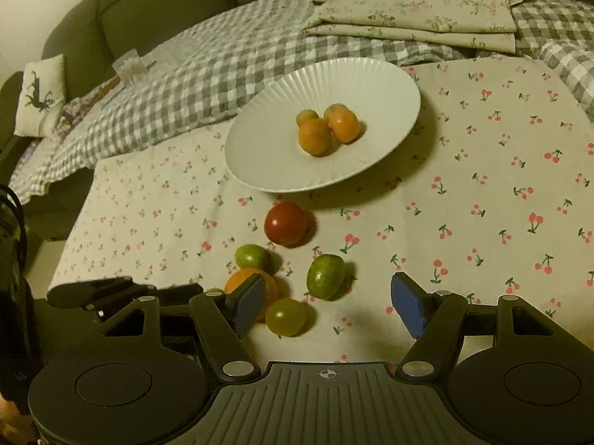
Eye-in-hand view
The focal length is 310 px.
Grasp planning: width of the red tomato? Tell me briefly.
3.7cm, roughly.
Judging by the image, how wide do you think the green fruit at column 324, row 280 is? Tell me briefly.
Approximately 2.7cm.
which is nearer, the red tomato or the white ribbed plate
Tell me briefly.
The red tomato is closest.
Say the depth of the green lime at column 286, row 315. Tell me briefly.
Estimated at 20.7cm.
